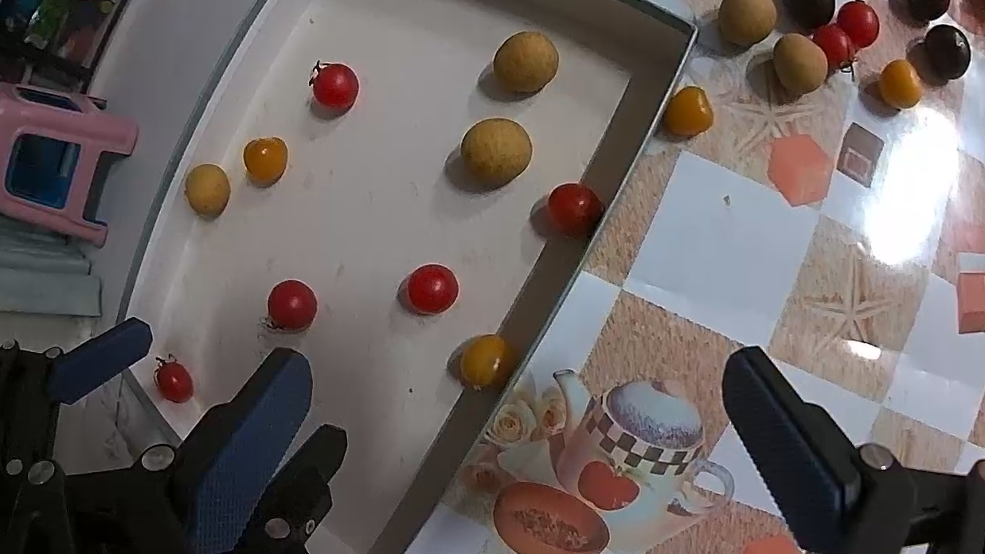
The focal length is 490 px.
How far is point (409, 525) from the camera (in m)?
0.196
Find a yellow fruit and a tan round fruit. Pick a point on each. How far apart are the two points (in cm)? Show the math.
Yellow fruit: at (206, 189), depth ~ 22.3 cm
Tan round fruit: at (498, 146), depth ~ 18.6 cm
Gap across the image ~ 15.8 cm
Depth gap = 22.3 - 18.6 = 3.7 cm
Straight-line distance = sqrt(gap across the image**2 + depth gap**2) = sqrt(15.8**2 + 3.7**2) = 16.2 cm
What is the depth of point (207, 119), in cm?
22.8
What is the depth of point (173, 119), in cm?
102.7
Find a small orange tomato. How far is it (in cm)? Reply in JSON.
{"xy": [688, 113], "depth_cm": 18.4}
